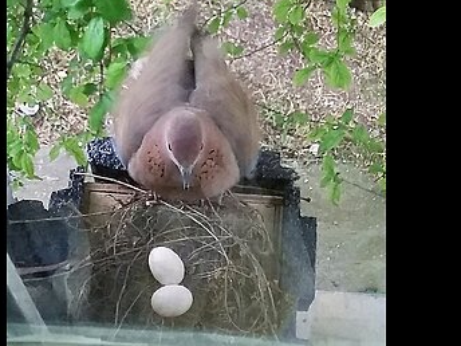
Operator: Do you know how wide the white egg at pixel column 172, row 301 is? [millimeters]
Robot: 20 mm.
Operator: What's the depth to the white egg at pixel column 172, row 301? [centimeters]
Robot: 71.4 cm.
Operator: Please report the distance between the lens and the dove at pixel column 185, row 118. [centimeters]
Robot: 72.6 cm.
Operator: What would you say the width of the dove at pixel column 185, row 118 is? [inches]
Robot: 3.8 in.
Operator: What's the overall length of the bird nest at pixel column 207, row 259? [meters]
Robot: 0.128 m.
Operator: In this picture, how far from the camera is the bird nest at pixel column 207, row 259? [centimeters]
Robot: 72.0 cm.
